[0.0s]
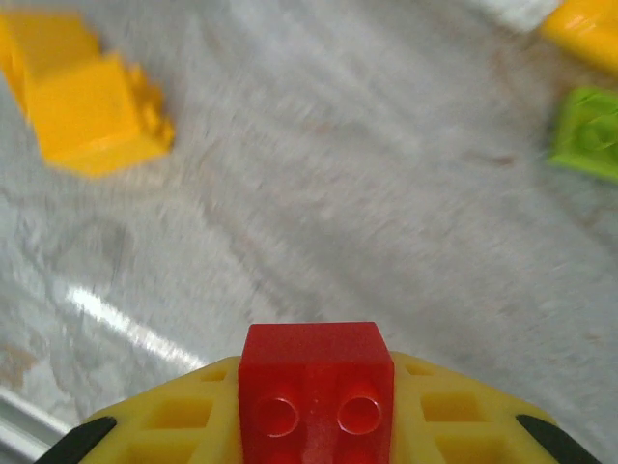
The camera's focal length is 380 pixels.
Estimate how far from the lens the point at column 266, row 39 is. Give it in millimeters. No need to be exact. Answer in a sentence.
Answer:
I'd estimate 172 millimeters.
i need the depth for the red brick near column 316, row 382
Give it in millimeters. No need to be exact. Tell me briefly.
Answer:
66 millimeters.
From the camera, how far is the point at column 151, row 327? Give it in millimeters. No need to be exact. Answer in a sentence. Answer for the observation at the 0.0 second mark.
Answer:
It's about 165 millimeters away.
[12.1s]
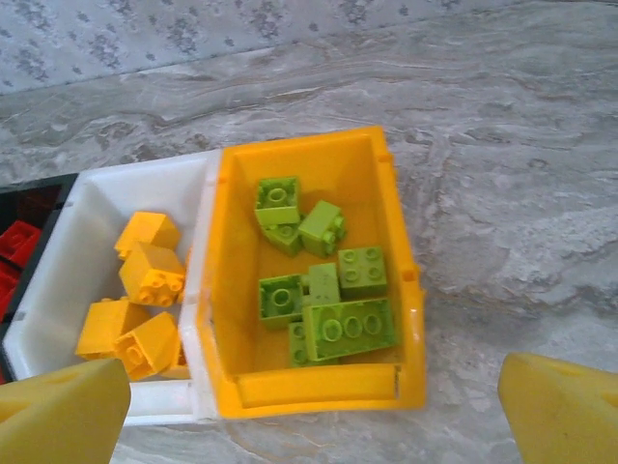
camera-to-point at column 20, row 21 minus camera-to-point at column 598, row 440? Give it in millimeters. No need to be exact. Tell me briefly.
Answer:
Roughly 424 millimeters farther from the camera.
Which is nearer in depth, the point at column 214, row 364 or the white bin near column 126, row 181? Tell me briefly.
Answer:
The point at column 214, row 364, I think.
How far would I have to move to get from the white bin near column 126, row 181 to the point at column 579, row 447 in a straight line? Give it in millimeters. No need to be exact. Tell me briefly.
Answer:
Around 312 millimeters.
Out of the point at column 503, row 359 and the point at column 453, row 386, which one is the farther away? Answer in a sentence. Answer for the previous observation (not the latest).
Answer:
The farther one is the point at column 503, row 359.
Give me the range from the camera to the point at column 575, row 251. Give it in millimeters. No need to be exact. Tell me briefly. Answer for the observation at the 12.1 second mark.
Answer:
272 millimeters.
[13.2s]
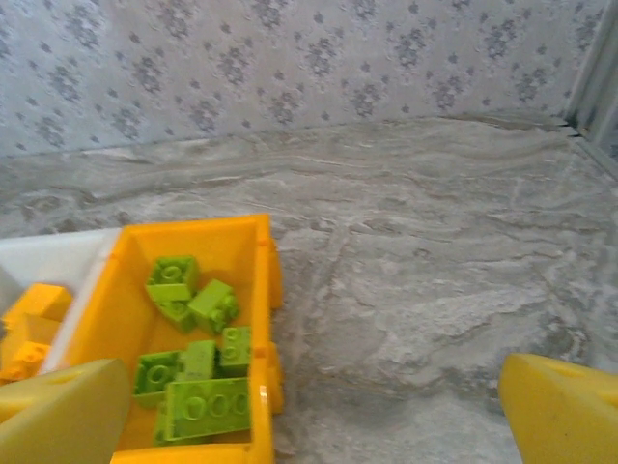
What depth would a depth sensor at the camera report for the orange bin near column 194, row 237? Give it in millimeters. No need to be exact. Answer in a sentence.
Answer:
It's roughly 299 millimeters from the lens.
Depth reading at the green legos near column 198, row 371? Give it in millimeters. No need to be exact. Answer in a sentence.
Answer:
That's 253 millimeters.
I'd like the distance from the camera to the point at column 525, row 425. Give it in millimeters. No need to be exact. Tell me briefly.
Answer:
Looks like 84 millimeters.
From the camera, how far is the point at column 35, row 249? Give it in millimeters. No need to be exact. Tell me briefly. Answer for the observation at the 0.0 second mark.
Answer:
167 millimeters from the camera.
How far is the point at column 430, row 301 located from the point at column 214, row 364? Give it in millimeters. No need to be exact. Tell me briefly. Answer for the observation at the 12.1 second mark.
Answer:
About 154 millimeters.
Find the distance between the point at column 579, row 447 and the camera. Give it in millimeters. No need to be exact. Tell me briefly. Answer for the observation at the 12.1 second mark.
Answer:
Somewhere near 68 millimeters.
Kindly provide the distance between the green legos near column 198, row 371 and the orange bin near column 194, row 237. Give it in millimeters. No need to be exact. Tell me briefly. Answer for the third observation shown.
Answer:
Close to 103 millimeters.
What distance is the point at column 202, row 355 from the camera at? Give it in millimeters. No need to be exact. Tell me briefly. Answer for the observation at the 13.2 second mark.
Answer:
Roughly 260 millimeters from the viewpoint.
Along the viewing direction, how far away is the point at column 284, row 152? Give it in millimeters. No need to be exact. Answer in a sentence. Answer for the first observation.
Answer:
I'd estimate 170 millimeters.
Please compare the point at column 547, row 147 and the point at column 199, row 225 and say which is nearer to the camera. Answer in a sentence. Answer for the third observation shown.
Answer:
The point at column 199, row 225 is nearer.
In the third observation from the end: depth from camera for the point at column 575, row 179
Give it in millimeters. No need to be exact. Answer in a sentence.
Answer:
Its depth is about 169 millimeters.
